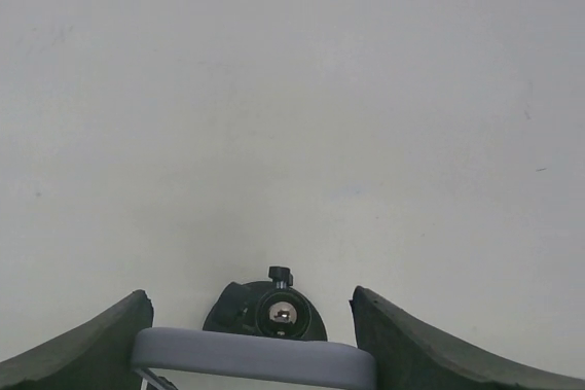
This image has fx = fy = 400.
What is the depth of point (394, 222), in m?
0.399
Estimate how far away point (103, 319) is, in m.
0.113
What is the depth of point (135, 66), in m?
0.436
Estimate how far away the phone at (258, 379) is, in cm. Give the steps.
Physical size ~ 6.9 cm
Edge pixels: (131, 368), (374, 389)
Size in the image = sqrt((374 - 131)**2 + (389 - 368)**2) = 244 px
Distance from the camera = focal length * physical size / size in the image = 400 * 6.9 / 244 = 11.3 cm
